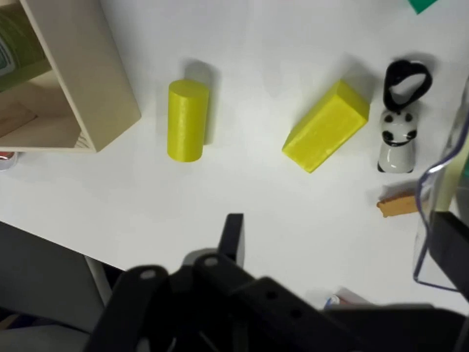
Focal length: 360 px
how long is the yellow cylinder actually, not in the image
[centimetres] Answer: I'd put the yellow cylinder at 6.8 centimetres.
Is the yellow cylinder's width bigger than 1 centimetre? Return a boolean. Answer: true
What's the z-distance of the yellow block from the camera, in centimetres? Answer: Approximately 24.9 centimetres.
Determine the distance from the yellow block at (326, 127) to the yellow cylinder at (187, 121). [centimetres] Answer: That's roughly 10.8 centimetres.
